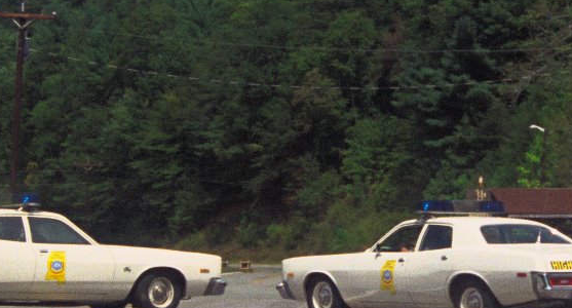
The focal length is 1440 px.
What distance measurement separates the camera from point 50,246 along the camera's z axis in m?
20.6

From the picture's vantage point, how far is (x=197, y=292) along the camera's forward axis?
21403mm

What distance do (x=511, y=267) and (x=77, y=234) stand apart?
7.23 meters

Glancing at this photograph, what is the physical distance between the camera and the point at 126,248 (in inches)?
838

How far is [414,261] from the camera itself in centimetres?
1790

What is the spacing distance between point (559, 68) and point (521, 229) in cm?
5305

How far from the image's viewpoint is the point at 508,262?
54.4 feet

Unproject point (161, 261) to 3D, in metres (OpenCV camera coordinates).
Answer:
(-1.80, 1.56, 21.08)

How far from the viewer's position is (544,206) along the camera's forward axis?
69785 millimetres

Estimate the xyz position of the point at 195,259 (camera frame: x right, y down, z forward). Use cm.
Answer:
(-133, 156, 2142)

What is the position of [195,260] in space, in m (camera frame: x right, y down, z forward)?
(-1.33, 1.57, 21.42)

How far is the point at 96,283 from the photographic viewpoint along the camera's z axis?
2060cm

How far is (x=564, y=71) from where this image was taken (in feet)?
227

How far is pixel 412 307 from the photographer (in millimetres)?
18014

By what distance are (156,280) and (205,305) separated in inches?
209
